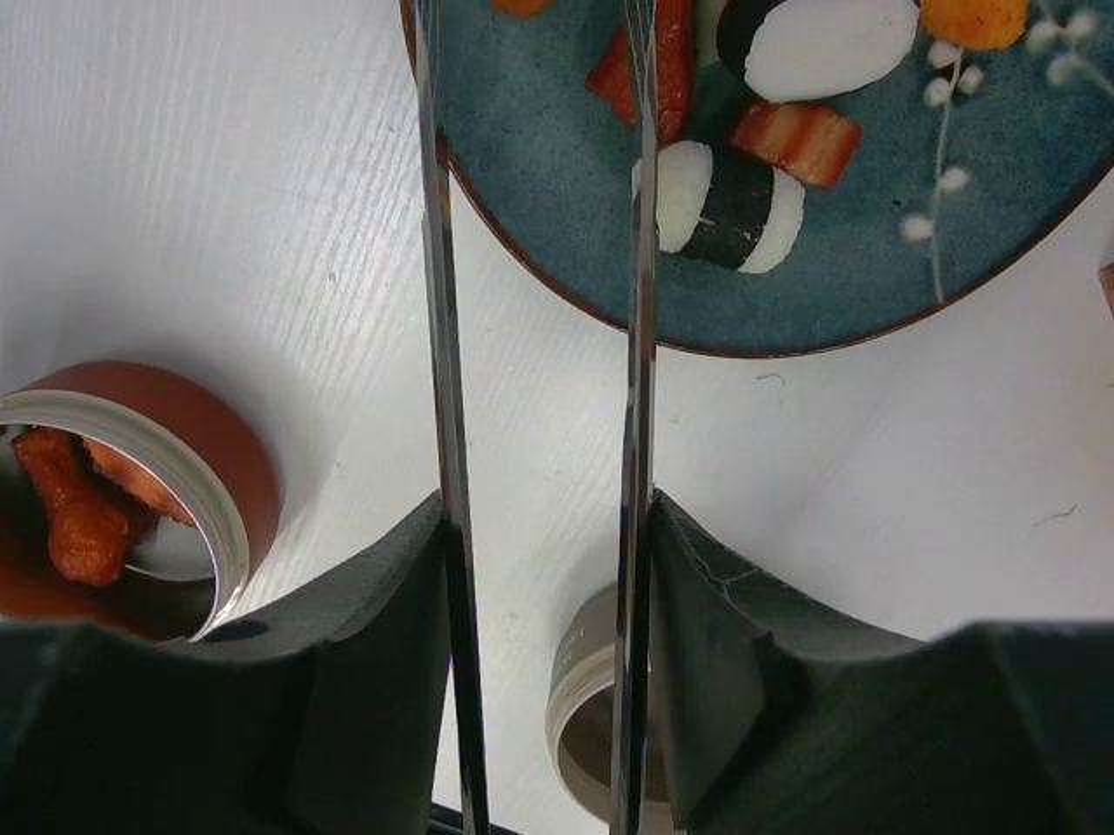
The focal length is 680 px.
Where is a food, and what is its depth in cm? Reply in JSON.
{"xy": [806, 140], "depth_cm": 19.3}
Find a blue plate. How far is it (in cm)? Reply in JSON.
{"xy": [892, 247], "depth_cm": 21.5}
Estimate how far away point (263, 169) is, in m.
0.233
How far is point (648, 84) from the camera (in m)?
0.188
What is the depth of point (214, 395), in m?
0.274
